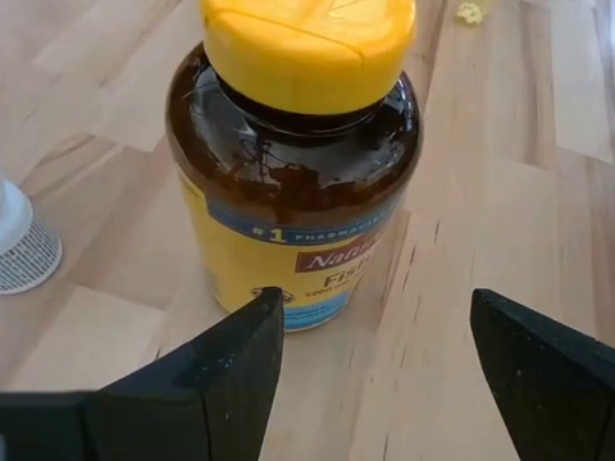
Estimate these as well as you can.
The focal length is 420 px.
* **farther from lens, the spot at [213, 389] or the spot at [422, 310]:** spot at [422, 310]
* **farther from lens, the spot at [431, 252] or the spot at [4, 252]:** spot at [431, 252]
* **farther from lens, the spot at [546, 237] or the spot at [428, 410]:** spot at [546, 237]
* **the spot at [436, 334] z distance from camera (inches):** 7.6
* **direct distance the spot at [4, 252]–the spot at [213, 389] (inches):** 5.6
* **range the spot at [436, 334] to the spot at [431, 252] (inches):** 1.8
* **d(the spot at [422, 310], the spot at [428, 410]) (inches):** 1.8
